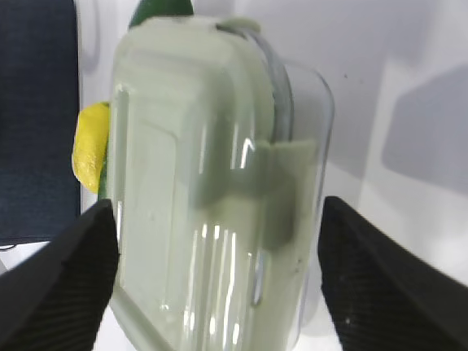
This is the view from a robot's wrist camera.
Looking at the wrist camera feed, what's the up/down separation between the box at (x=201, y=164) and the gripper's pointing line?
-> 0.7 inches up
What depth does the camera see the box at (x=201, y=164) at?
a) 4.6 inches
b) 8.6 inches
-> a) 4.6 inches
